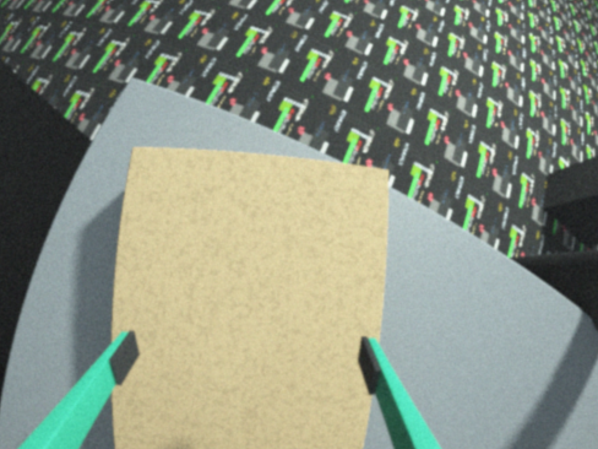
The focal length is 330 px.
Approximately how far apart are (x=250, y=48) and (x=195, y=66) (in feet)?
0.638

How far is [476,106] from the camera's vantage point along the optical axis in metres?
1.097

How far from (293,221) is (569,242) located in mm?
1498

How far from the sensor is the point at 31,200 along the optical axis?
43.3cm

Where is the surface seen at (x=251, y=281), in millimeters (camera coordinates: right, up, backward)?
(-22, -27, -154)

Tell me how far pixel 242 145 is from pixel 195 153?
0.158ft

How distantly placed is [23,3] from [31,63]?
488 mm

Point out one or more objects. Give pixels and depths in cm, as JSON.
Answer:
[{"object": "box", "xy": [246, 315], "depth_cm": 15.1}]

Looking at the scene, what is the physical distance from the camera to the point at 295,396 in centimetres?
14.8

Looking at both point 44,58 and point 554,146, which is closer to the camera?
point 44,58

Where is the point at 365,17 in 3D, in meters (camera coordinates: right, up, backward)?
(0.269, 0.798, -1.087)

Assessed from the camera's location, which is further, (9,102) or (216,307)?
(9,102)

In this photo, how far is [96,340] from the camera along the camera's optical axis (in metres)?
0.170

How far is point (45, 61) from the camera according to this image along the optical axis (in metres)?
0.891

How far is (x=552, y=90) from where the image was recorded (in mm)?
1212

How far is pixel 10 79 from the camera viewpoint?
287mm

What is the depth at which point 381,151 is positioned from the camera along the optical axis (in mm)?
1001

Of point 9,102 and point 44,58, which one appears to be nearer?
point 9,102
